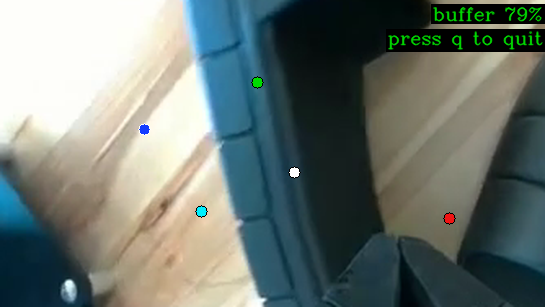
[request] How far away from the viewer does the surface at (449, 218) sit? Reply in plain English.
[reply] The camera is 22.3 cm from the surface at (449, 218).
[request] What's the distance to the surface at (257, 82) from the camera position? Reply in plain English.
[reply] Depth: 16.4 cm.
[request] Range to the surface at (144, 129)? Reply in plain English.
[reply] That's 29.6 cm.
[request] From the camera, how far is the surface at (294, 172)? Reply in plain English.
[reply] Depth: 16.2 cm.
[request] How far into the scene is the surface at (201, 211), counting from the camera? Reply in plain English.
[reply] Estimated at 27.8 cm.
